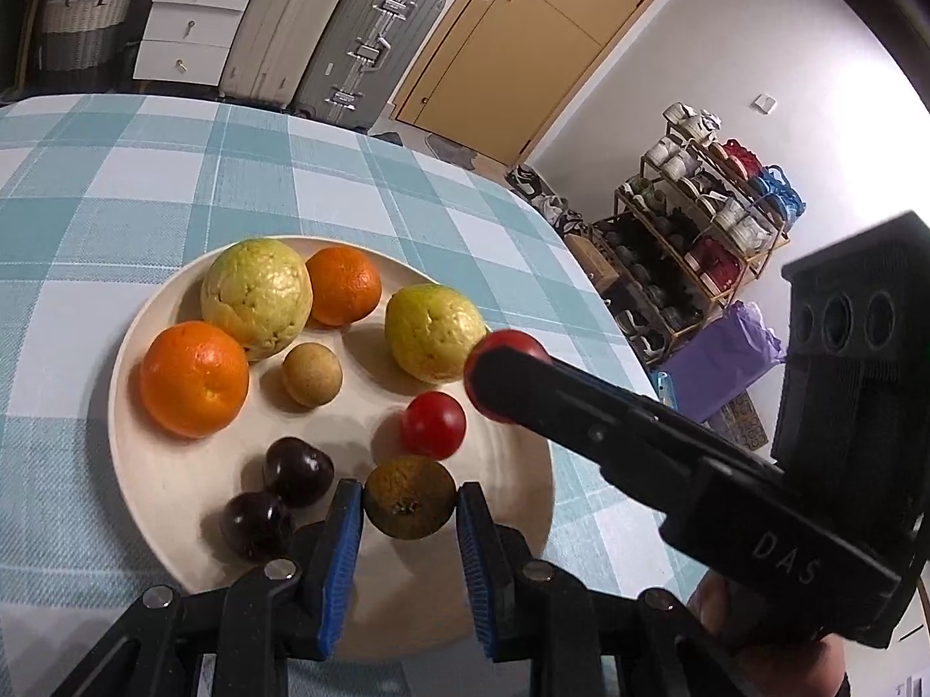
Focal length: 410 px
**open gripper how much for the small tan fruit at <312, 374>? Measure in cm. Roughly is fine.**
3 centimeters.

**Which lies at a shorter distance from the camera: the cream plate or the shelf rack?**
The cream plate.

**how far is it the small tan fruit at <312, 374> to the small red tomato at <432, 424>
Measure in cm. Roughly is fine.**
6 centimeters.

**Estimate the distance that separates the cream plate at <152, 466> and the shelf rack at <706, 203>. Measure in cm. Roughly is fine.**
195 centimeters.

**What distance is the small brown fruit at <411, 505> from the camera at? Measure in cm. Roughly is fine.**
13 centimeters.

